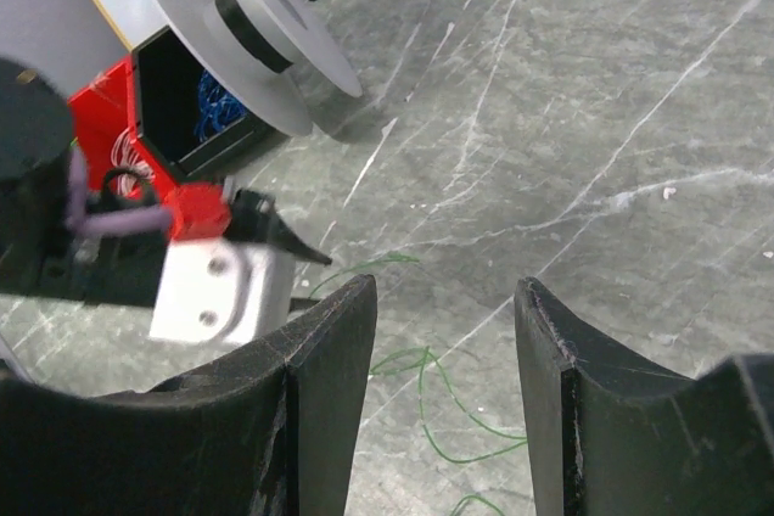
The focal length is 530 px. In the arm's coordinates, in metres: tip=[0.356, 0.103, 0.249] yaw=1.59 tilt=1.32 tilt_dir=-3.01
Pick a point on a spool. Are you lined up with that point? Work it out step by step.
Spool: at (250, 29)
Where the gripper would land if lowered vertically: (597, 388)
Gap right in the picture ≈ -0.241 m
Gap up in the picture ≈ 0.287 m
Picture right, in the arm's axes = (cos(yaw), sin(yaw)) = (cos(1.59), sin(1.59)) = (-0.019, 1.000)
Picture up, in the arm's axes = (-sin(yaw), cos(yaw)) = (-1.000, -0.019)
Move = gap right × picture right + gap up × picture up = -0.241 × (-0.019, 1.000) + 0.287 × (-1.000, -0.019) = (-0.282, -0.246) m
Goal = tip + move = (0.356, 0.103) + (-0.282, -0.246) = (0.074, -0.143) m
Length of the move = √((-0.282)² + (-0.246)²) = 0.374 m
Lined up (within 0.02 m)? 0.374 ≥ 0.02, so no
